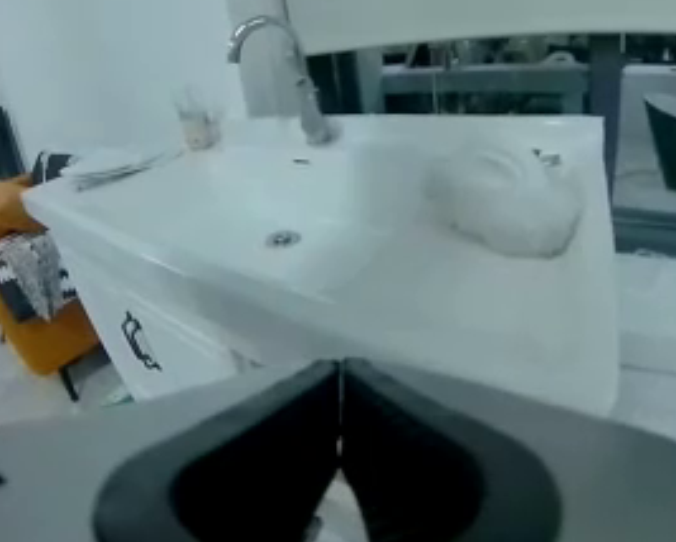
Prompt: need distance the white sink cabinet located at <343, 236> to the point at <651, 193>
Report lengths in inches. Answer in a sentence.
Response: The estimated distance from the point at <651, 193> to the white sink cabinet located at <343, 236> is 42.0 in.

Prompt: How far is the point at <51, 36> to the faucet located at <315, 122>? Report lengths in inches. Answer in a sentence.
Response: The direct distance between the point at <51, 36> and the faucet located at <315, 122> works out to 62.3 in.

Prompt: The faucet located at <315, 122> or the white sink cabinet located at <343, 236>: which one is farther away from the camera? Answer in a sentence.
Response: Out of the faucet located at <315, 122> and the white sink cabinet located at <343, 236>, the one further from the camera is the faucet.

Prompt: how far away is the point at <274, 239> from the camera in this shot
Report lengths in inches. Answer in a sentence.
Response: The z-distance from the camera to the point at <274, 239> is 24.1 in.

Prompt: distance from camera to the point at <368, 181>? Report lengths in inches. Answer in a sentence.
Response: The point at <368, 181> appears at a camera distance of 23.4 in.

